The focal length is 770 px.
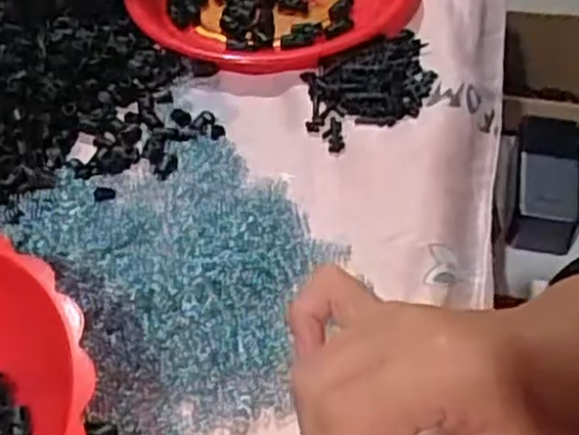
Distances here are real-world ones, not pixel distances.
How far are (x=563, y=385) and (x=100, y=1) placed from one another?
1.770 ft

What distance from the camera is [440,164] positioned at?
1.833ft

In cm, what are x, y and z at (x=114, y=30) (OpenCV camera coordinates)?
(-15.4, -16.5, 66.6)

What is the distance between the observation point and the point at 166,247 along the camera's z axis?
50.2 centimetres

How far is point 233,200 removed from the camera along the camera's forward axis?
522 millimetres

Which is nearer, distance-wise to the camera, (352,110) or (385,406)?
(385,406)

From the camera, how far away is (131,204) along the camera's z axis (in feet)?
1.759

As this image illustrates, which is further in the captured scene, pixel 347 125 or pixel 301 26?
pixel 301 26

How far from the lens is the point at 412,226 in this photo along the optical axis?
0.518 m

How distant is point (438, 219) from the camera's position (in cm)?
52.1

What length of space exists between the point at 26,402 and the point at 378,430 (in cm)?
22.0

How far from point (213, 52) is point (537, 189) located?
0.311 m

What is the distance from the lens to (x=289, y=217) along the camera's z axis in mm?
521

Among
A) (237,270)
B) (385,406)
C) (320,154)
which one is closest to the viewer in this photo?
(385,406)

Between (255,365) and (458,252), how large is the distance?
0.154m

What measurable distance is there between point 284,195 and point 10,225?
7.54 inches

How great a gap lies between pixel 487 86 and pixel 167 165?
273mm

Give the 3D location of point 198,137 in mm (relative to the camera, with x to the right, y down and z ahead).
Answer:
(-69, -61, 579)

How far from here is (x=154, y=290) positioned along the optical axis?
1.529 ft

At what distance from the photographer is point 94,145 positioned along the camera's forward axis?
580 millimetres

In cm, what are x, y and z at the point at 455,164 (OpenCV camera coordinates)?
(11.6, -3.8, 56.1)

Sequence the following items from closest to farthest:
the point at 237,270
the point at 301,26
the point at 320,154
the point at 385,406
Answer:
the point at 385,406 < the point at 237,270 < the point at 320,154 < the point at 301,26

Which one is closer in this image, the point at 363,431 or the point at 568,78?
the point at 363,431
